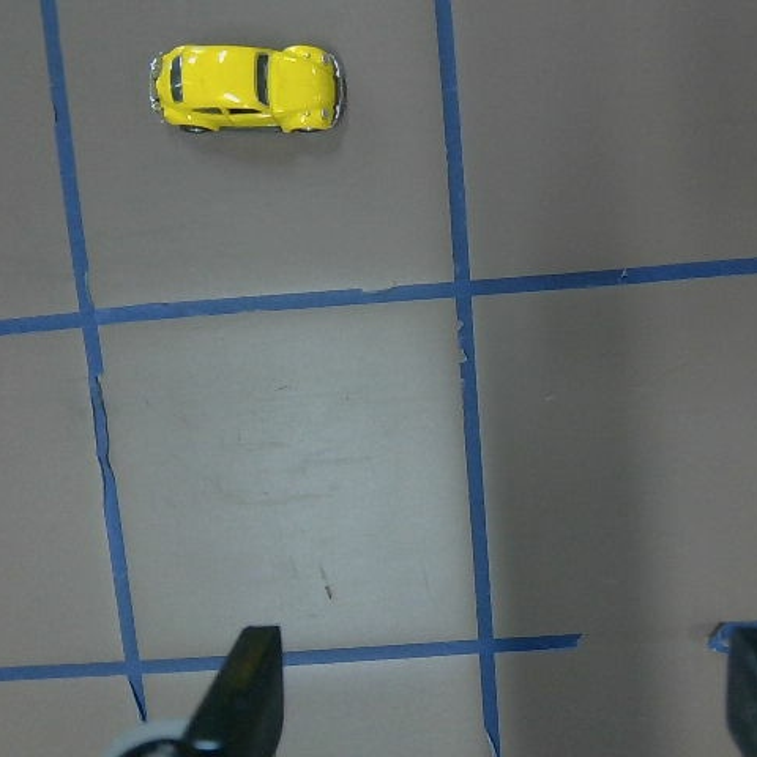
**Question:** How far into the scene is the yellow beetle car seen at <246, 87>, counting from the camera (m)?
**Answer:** Around 0.422 meters.

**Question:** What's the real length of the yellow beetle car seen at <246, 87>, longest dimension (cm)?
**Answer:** About 11.2 centimeters.

